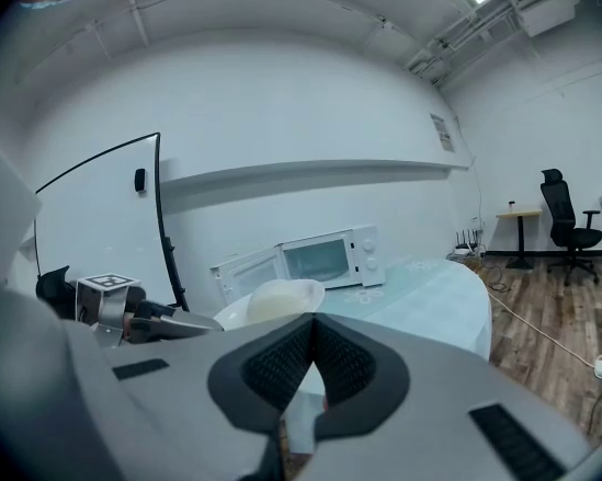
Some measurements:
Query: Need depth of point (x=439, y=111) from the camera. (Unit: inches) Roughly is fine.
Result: It's about 62 in away.
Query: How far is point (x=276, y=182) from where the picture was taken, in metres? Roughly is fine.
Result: I'd estimate 1.13 m.
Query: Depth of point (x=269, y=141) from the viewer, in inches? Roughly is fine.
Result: The camera is 38 in from point (x=269, y=141).
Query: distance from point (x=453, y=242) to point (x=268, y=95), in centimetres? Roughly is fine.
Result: Approximately 268 cm.
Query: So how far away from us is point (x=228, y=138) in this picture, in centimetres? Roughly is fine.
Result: 89 cm, roughly.
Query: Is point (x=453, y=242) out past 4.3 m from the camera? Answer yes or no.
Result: No.
